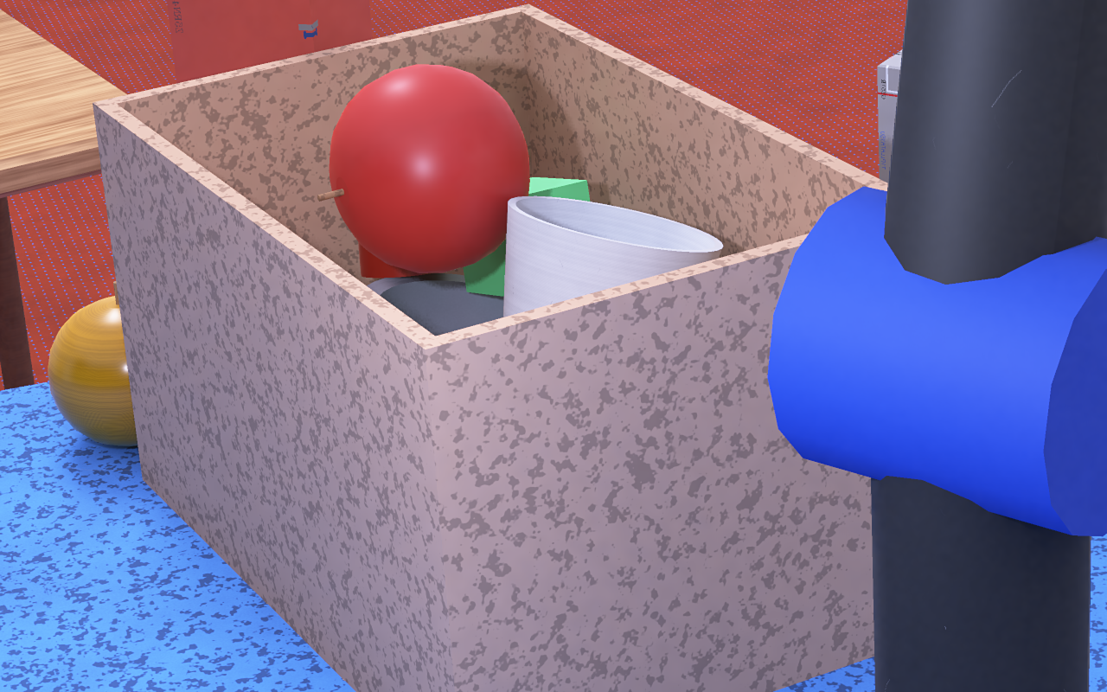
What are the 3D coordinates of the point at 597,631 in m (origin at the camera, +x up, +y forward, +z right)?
(-0.098, 1.023, 0.015)

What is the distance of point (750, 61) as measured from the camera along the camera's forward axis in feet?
12.280

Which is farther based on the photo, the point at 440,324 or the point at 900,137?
the point at 440,324

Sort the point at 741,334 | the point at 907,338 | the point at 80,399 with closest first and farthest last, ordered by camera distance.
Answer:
the point at 907,338 → the point at 741,334 → the point at 80,399

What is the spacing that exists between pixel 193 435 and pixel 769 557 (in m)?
0.262

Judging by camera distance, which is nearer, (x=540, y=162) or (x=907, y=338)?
(x=907, y=338)

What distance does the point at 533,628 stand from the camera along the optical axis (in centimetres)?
100.9

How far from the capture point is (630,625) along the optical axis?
102.9 cm

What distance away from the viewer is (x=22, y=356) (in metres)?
2.716

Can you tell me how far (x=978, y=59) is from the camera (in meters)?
0.819

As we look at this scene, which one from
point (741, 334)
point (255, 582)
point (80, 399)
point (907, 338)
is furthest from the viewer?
point (80, 399)

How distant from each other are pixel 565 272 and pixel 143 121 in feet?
0.705

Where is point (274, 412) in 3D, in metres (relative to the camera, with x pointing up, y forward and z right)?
(-0.024, 1.092, -0.103)

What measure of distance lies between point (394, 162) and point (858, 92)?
2.550 meters

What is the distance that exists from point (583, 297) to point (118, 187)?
283 millimetres

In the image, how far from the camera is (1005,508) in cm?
84.5

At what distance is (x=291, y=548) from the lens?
3.654 ft

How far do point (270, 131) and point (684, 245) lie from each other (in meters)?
0.195

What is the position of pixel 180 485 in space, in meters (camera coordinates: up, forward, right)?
(-0.057, 1.217, -0.153)

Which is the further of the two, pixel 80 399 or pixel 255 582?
pixel 80 399

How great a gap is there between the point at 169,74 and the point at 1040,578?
3069 mm

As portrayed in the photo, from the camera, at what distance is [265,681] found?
1.101 m

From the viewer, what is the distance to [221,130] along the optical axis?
1.217m
